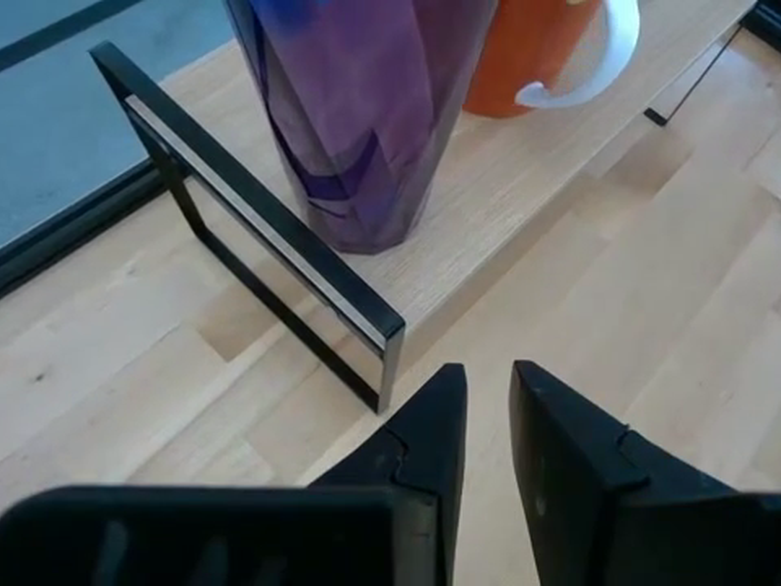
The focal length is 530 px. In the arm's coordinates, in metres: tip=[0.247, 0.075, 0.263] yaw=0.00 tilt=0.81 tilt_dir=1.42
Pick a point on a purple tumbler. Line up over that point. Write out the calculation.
Purple tumbler: at (362, 64)
Spot straight below the gripper: (392, 504)
Gap right in the image: about -0.032 m
Gap up in the image: about 0.089 m
Image right, in the arm's axes = (cos(yaw), sin(yaw)) = (cos(0.00), sin(0.00)) = (1.000, 0.000)
Image up, in the arm's axes = (-sin(yaw), cos(yaw)) = (0.000, 1.000)
Move = gap right * image right + gap up * image up = -0.032 * (1.000, 0.000) + 0.089 * (0.000, 1.000) = (-0.032, 0.089) m
Target = tip + move = (0.247, 0.075) + (-0.032, 0.089) = (0.215, 0.164) m
Length of the move = sqrt((-0.032)^2 + 0.089^2) = 0.095 m
Lined up before the move (within 0.02 m)? 0.095 >= 0.02, so no
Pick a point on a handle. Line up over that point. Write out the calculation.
Handle: at (625, 43)
Spot straight below the gripper: (392, 504)
Gap right in the image: about 0.072 m
Gap up in the image: about 0.159 m
Image right, in the arm's axes = (cos(yaw), sin(yaw)) = (cos(0.00), sin(0.00)) = (1.000, 0.000)
Image up, in the arm's axes = (-sin(yaw), cos(yaw)) = (0.000, 1.000)
Move = gap right * image right + gap up * image up = 0.072 * (1.000, 0.000) + 0.159 * (0.000, 1.000) = (0.072, 0.159) m
Target = tip + move = (0.247, 0.075) + (0.072, 0.159) = (0.319, 0.234) m
Length of the move = sqrt(0.072^2 + 0.159^2) = 0.175 m
Lined up before the move (within 0.02 m)? 0.175 >= 0.02, so no
